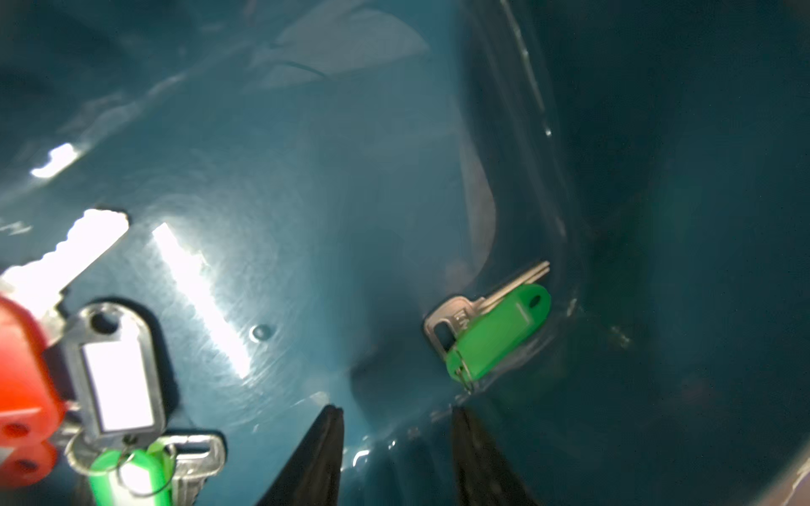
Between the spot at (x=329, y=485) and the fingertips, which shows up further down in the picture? The spot at (x=329, y=485)
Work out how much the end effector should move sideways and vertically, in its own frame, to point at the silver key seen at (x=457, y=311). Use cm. 2.3 cm to the right / 2.1 cm up
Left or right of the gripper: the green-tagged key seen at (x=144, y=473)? Left
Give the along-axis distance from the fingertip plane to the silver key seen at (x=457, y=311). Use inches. 1.0 in
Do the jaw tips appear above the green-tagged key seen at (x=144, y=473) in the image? Yes
